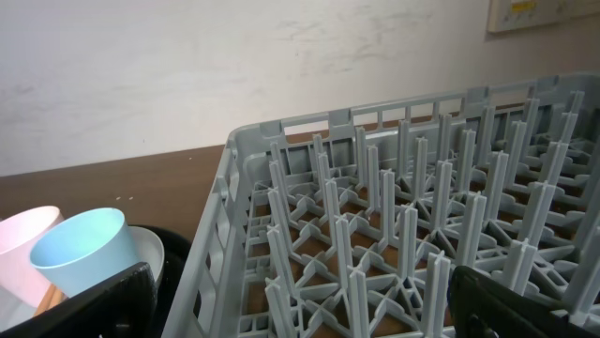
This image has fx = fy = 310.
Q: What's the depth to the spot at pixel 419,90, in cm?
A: 59.1 cm.
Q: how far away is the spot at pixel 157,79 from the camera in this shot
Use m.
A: 0.578 m.
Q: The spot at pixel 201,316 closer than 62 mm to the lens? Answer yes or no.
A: No.
